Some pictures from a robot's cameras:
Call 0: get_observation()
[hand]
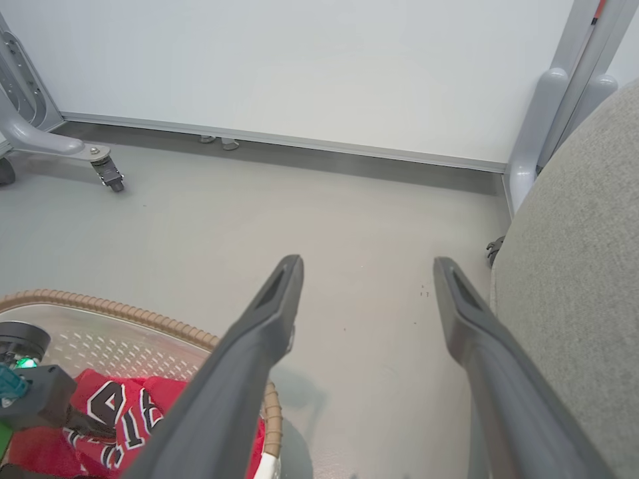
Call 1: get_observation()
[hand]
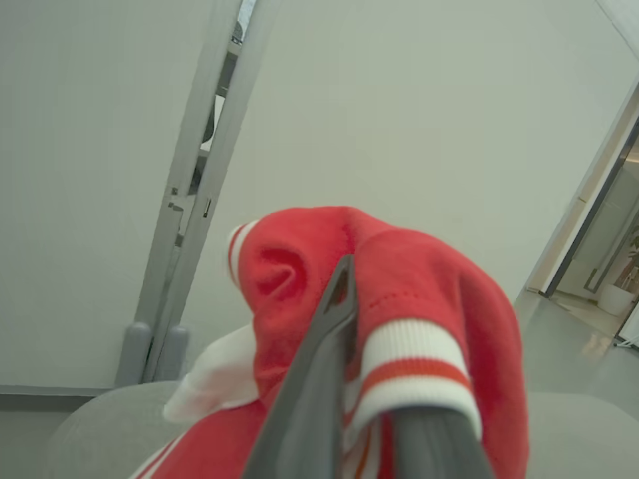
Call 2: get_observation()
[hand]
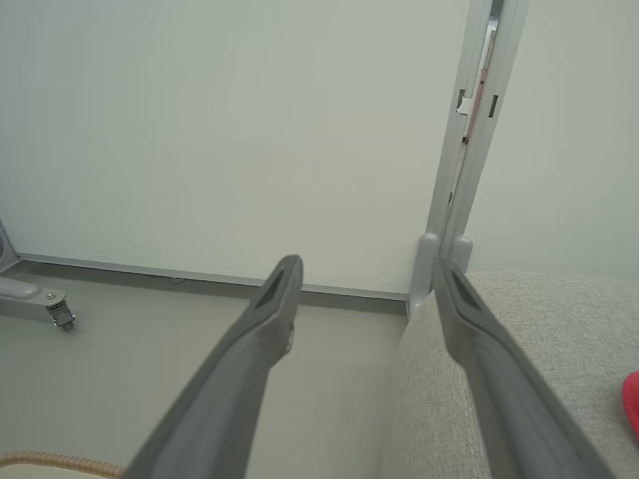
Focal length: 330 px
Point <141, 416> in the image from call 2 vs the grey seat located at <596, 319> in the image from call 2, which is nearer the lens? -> the grey seat located at <596, 319> in the image from call 2
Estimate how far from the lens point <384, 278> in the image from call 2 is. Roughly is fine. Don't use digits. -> six hundred eighty-eight millimetres
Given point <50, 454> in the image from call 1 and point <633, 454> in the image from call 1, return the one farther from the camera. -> point <633, 454> in the image from call 1
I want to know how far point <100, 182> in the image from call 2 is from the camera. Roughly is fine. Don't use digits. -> six hundred eighty-five millimetres
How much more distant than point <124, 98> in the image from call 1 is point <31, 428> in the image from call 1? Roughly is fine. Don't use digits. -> ninety-five millimetres
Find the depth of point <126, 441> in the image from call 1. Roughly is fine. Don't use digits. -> three hundred five millimetres
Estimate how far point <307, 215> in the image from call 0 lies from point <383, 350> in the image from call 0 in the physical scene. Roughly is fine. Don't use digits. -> two hundred seventy-two millimetres
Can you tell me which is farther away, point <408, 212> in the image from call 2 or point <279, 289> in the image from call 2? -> point <408, 212> in the image from call 2
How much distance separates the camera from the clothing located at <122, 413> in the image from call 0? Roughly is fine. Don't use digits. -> two hundred seventy-three millimetres
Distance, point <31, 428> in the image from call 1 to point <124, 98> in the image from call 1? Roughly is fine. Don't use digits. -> five hundred ninety-seven millimetres
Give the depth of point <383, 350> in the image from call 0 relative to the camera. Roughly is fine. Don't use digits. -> three hundred eighty-six millimetres
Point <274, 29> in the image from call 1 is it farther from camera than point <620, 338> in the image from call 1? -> nope
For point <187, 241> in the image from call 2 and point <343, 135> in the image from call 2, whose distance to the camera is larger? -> point <187, 241> in the image from call 2
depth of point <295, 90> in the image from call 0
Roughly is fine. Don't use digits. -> five hundred fifty-one millimetres
